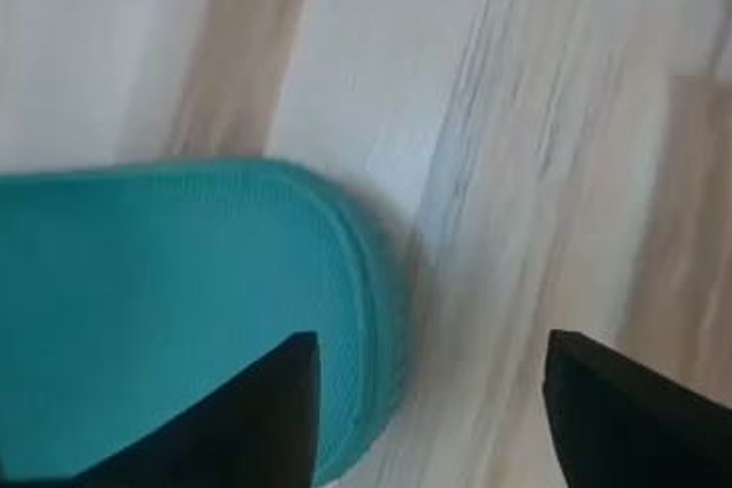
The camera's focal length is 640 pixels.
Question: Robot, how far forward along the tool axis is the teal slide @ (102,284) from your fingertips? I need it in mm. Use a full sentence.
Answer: For the fingertips to be even with the teal slide @ (102,284), the arm must advance 64 mm.

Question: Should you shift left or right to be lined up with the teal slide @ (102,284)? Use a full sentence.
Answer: Relative to my fingers, the teal slide @ (102,284) is on my left.

